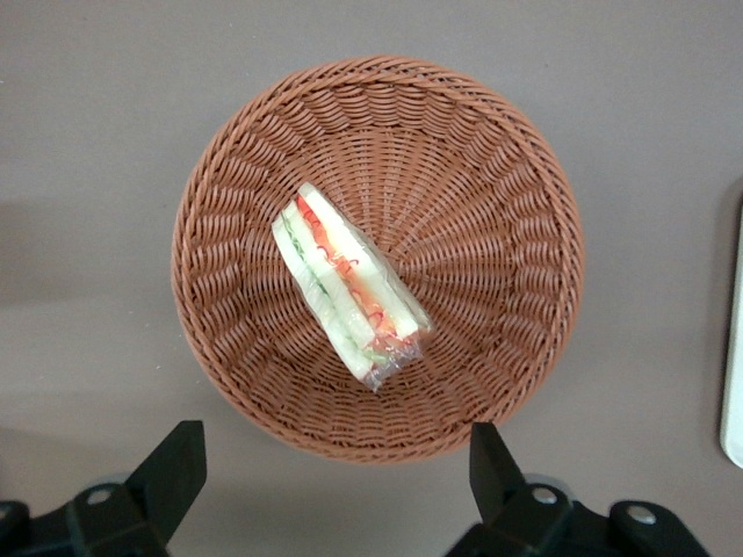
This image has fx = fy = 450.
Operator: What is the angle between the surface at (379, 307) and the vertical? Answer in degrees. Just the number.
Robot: 49
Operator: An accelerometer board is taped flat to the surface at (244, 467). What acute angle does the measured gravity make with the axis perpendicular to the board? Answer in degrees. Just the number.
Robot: 0
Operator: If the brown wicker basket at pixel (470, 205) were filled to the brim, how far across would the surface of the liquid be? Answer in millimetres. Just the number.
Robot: 272
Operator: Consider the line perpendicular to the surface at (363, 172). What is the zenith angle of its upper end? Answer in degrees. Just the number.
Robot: 3
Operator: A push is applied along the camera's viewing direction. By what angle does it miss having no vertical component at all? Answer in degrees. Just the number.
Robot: 80
